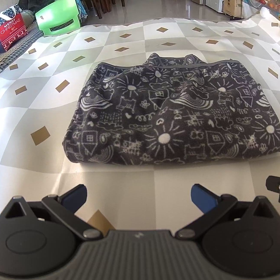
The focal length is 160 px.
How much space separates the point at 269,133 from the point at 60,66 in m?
0.666

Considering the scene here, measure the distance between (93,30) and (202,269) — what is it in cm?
92.5

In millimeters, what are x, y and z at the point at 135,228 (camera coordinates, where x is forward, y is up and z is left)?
(206, -126, 6)

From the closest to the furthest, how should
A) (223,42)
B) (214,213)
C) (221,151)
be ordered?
(214,213) < (221,151) < (223,42)

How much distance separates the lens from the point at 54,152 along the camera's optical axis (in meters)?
0.294

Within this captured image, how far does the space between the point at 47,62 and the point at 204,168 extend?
702mm

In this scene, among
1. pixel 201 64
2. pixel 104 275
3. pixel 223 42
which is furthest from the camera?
pixel 223 42

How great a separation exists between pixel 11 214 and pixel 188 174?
0.232 metres

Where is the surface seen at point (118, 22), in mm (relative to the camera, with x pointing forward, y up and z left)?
(1437, 1313, 239)

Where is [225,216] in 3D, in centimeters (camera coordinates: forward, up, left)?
(7.1, -4.1, -4.7)

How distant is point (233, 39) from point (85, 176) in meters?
0.714

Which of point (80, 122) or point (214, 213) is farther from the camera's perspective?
point (80, 122)

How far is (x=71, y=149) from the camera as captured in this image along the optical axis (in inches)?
9.28

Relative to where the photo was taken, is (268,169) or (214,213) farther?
(268,169)

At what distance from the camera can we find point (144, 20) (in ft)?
2.289

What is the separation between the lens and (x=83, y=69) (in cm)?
44.6

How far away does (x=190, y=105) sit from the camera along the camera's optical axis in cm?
24.2

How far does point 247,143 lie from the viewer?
0.210 metres

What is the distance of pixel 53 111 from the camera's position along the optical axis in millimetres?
366

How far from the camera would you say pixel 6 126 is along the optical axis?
315 millimetres

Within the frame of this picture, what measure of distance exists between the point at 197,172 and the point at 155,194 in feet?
0.246

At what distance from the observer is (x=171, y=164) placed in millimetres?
251

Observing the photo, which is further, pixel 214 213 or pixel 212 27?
pixel 212 27
